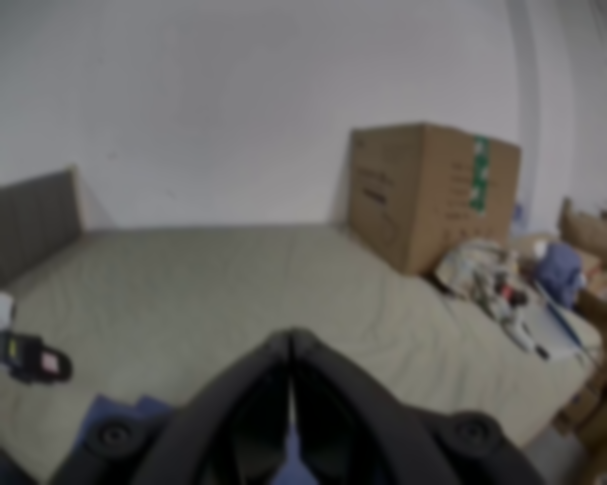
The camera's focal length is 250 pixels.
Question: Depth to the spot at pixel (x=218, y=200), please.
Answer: 47.5 inches

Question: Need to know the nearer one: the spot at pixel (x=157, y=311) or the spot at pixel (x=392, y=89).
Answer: the spot at pixel (x=157, y=311)

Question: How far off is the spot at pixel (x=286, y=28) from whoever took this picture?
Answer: 36.2 inches

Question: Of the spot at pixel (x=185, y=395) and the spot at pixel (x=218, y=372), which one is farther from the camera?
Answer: the spot at pixel (x=218, y=372)

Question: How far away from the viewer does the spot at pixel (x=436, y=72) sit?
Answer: 43.0 inches

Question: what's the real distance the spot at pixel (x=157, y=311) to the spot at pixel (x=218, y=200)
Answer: 29.8 inches

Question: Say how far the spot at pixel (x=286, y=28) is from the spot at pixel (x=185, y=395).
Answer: 56.1 inches

